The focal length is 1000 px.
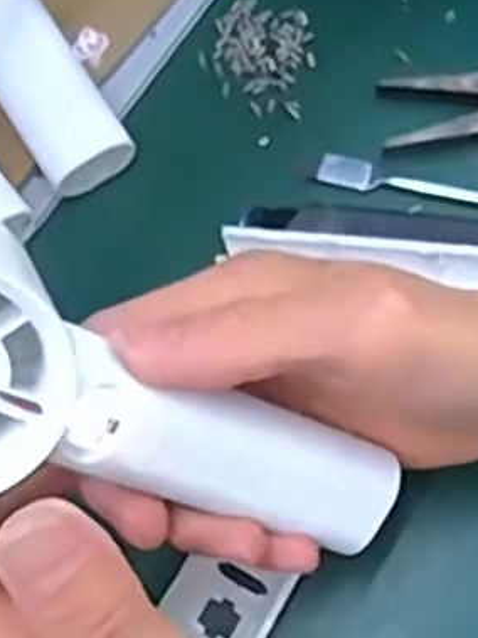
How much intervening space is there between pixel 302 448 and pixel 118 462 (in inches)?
1.91

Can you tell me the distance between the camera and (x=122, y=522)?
26.0 cm

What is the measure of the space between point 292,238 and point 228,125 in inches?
2.48

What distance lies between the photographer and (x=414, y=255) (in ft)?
1.15

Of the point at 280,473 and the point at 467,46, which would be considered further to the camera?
the point at 467,46

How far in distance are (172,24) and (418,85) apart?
10.8 cm

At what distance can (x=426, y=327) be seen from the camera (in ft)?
0.77

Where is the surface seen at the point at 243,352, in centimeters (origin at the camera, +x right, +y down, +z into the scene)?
(0.1, 0.8, 23.8)

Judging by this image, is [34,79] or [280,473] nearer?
[280,473]

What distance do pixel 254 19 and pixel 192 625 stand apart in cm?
23.7

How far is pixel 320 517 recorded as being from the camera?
10.84 inches

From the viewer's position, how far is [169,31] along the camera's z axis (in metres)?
0.41

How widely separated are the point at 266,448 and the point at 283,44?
0.662 feet

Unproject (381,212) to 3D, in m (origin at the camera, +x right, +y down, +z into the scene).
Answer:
(0.052, -0.039, 0.361)

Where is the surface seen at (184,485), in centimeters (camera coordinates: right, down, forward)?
(-1.4, 4.3, 25.9)

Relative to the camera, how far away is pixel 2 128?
0.39m

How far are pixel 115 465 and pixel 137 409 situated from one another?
1.5 cm

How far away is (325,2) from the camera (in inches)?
16.04

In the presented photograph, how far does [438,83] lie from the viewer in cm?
37.5

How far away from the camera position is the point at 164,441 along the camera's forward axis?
0.830 feet
